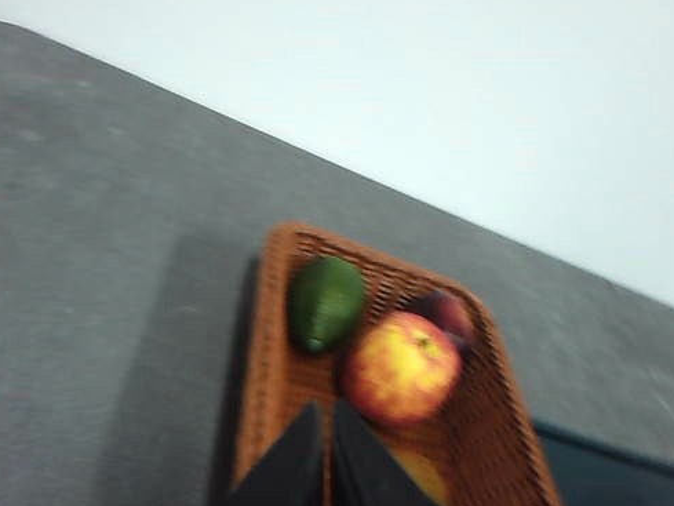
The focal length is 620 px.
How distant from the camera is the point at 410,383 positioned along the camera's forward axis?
382 millimetres

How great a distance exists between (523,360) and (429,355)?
24.6 centimetres

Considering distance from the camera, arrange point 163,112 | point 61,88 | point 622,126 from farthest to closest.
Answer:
point 622,126, point 163,112, point 61,88

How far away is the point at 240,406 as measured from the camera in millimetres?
391

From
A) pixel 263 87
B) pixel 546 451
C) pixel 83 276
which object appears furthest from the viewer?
pixel 263 87

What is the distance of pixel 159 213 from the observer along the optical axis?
52.1 cm

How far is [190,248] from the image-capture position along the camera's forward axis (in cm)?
49.9

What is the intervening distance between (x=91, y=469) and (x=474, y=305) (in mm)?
310

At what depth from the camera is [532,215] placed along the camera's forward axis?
0.84 m

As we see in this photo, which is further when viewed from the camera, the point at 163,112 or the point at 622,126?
the point at 622,126

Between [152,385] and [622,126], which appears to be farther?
[622,126]

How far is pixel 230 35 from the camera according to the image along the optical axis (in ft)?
2.25

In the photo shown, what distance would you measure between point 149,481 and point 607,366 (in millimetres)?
526

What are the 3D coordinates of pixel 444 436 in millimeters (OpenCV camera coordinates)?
(76, 130, 443)

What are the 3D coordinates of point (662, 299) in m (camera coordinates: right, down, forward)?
(0.478, 0.069, 0.931)

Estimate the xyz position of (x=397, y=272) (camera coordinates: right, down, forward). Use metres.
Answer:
(0.049, 0.016, 0.501)

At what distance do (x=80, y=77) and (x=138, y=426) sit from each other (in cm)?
44.2

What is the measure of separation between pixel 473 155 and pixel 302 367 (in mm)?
454

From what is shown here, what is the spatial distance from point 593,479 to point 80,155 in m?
0.50

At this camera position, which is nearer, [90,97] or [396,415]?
[396,415]

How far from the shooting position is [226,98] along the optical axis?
727 mm

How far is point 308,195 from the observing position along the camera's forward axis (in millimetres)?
676

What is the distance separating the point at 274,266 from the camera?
0.42m
